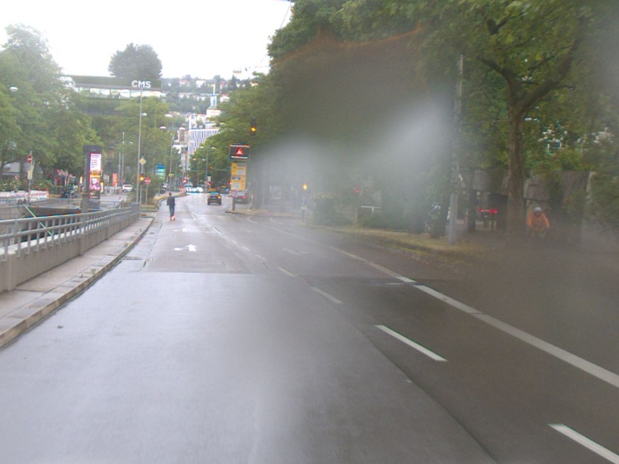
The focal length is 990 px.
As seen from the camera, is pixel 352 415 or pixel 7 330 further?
pixel 7 330

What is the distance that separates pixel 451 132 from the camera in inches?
1272

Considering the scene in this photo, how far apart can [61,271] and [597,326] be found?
10.5 m

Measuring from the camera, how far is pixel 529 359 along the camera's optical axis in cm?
1063

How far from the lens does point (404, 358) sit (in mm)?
10383

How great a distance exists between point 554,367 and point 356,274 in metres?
12.8

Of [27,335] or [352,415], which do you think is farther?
[27,335]

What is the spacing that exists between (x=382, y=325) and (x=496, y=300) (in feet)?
16.0

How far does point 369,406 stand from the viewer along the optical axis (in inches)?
304

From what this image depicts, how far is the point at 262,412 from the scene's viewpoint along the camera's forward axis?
24.4 ft

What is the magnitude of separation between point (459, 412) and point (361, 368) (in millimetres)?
1905

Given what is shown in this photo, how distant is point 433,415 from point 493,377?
1875mm

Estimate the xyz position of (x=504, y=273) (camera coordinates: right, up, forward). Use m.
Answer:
(4.30, -0.87, 22.30)

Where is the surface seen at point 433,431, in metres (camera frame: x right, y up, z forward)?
(0.85, -1.31, 6.96)

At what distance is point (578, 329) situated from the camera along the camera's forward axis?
13371mm

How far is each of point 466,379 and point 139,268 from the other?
593 inches

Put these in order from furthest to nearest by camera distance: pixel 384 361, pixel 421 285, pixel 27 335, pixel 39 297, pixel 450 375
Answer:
pixel 421 285 > pixel 39 297 > pixel 27 335 > pixel 384 361 > pixel 450 375

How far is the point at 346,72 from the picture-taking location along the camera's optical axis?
1299 inches

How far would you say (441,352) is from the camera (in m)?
11.0

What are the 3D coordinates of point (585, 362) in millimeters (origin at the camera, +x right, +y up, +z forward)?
(2827, -1273, 10457)

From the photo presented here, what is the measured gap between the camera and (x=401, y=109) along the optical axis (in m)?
37.2

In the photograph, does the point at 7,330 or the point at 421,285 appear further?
the point at 421,285

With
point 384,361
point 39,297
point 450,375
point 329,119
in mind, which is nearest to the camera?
point 450,375
